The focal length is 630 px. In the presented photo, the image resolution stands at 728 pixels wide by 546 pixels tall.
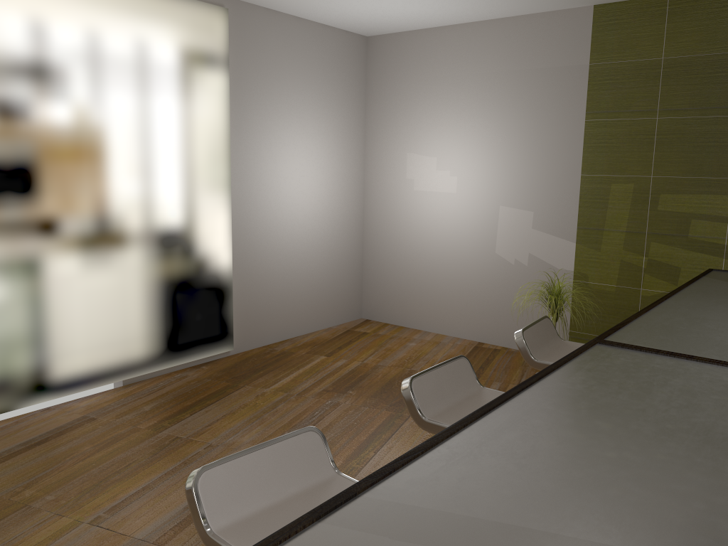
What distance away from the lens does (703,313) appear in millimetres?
1799

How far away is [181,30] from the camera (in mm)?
4379

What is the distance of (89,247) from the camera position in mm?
4029

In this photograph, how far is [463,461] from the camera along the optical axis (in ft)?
2.83

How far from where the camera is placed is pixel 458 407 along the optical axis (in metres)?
2.10

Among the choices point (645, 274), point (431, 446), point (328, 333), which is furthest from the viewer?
point (328, 333)

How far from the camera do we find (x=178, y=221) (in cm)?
454

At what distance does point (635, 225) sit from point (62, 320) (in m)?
4.04

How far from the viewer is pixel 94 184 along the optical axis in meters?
4.01

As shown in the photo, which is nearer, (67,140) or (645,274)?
(67,140)

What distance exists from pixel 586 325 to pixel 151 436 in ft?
11.0

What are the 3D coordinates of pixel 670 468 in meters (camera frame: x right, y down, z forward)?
(0.41, 0.26, 0.85)

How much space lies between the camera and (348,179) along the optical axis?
6.02m

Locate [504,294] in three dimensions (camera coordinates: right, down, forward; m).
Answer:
(1.21, 0.19, 5.45)

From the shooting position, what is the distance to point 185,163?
453 centimetres

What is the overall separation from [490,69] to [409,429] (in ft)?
10.3

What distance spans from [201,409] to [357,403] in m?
0.99

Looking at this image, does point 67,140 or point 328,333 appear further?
point 328,333

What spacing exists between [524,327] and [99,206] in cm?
282

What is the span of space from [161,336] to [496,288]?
9.18 feet

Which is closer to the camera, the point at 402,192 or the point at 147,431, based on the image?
the point at 147,431

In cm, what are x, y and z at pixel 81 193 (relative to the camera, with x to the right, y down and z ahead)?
(-177, -50, 395)

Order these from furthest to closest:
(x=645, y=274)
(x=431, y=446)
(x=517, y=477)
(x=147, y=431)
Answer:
(x=645, y=274)
(x=147, y=431)
(x=431, y=446)
(x=517, y=477)
